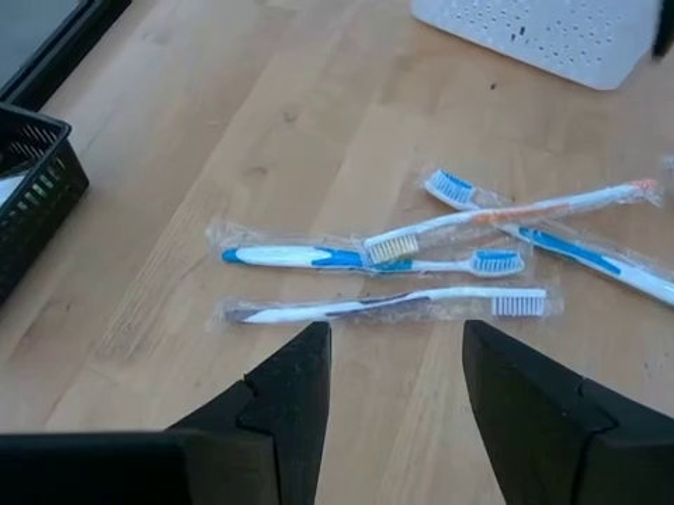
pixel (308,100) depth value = 34.5cm.
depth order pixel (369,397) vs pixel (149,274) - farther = Pixel (149,274).
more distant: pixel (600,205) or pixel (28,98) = Pixel (28,98).
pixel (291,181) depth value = 31.4cm.
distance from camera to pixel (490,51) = 34.7cm.
